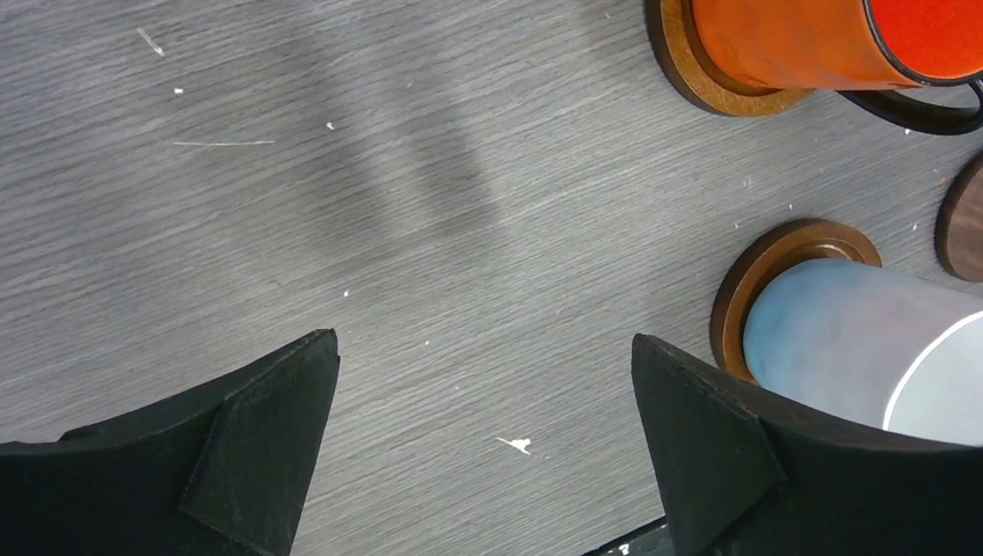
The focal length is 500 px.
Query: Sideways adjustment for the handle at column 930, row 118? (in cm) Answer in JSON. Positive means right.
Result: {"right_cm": 17.9}
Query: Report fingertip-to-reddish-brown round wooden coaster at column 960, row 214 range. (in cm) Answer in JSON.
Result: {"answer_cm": 32.3}
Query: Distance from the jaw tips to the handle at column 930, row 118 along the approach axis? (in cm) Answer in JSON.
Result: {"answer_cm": 9.6}
